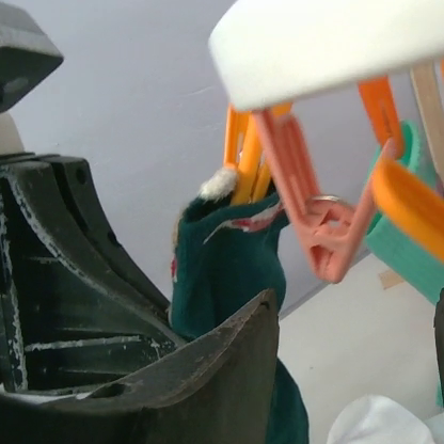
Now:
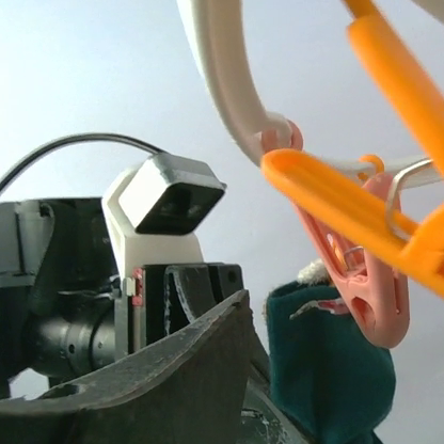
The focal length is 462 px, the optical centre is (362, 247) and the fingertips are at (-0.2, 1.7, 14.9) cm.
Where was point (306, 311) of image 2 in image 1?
[218, 232]
